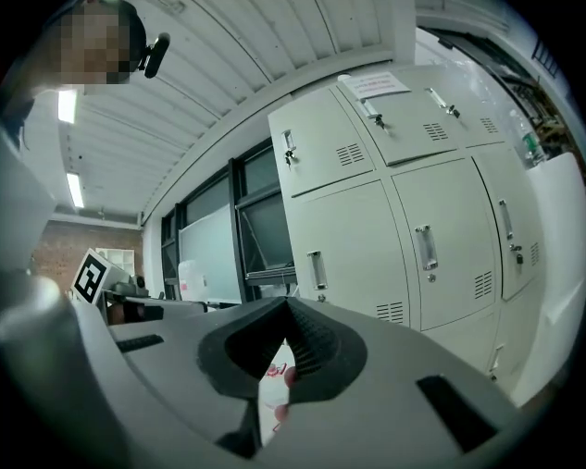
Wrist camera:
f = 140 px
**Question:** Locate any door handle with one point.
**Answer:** (316, 269)

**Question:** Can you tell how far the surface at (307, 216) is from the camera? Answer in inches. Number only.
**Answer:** 15.9

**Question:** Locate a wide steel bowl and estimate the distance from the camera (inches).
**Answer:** Wide steel bowl not found

